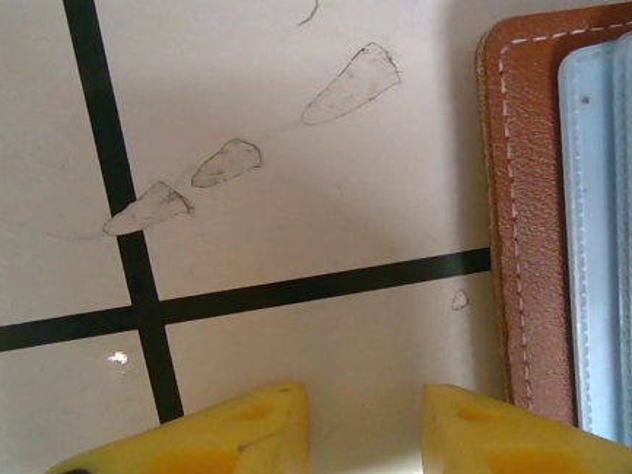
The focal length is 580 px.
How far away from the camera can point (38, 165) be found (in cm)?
8.1

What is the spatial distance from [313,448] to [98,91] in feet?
0.213

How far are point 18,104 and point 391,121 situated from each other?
2.01 inches

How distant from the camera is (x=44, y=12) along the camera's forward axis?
7.5 cm

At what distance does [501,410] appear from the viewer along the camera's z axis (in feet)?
0.259

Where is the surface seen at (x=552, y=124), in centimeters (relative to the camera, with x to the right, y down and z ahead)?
(3.3, -1.5, 7.6)

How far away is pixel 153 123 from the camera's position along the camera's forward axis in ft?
0.264

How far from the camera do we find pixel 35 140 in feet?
0.263

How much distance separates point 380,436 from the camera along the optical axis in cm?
9.9

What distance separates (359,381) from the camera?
95 mm

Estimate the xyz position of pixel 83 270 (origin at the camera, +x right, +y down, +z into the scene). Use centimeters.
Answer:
(-3.3, 0.5, 8.6)

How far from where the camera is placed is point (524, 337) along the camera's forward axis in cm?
8.6

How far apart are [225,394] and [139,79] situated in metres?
0.050

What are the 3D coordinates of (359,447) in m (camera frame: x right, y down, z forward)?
(0.008, 0.035, 0.099)

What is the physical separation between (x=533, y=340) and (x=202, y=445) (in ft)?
0.162

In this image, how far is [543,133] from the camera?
77mm

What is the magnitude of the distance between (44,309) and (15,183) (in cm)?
1.9

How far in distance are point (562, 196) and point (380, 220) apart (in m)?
0.027
